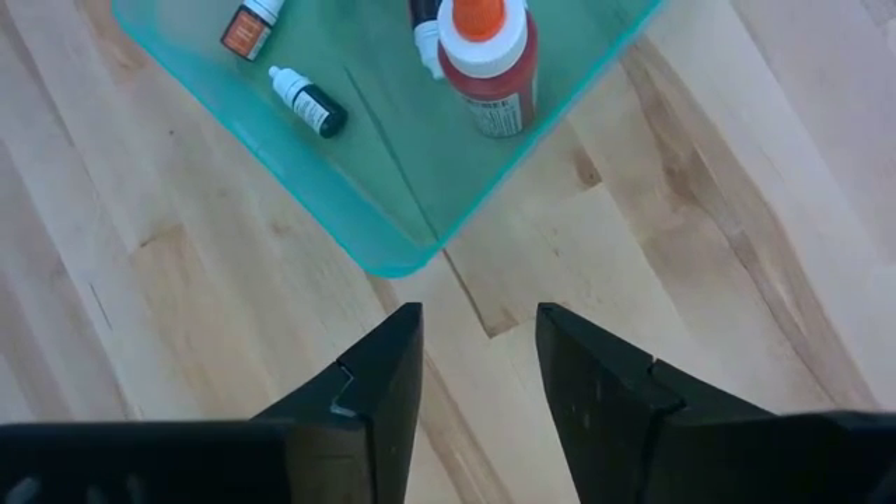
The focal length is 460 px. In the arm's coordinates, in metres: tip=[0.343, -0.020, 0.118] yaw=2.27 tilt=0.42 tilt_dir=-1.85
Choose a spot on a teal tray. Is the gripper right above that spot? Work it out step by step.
Teal tray: pixel (419, 167)
Where the gripper would land: (528, 283)
Offset right in the picture: about -0.056 m
Offset up in the picture: about 0.060 m
Picture right, in the arm's axes = (cos(yaw), sin(yaw)) = (cos(2.27), sin(2.27)) = (-0.644, 0.765)
Picture up, in the arm's axes = (-sin(yaw), cos(yaw)) = (-0.765, -0.644)
Move = offset right * picture right + offset up * picture up = -0.056 * (-0.644, 0.765) + 0.060 * (-0.765, -0.644) = (-0.010, -0.081) m
Target = tip + move = (0.343, -0.020) + (-0.010, -0.081) = (0.333, -0.101) m
Length of the move = sqrt((-0.010)^2 + (-0.081)^2) = 0.082 m
Lined up (within 0.02 m)? 0.082 >= 0.02, so no
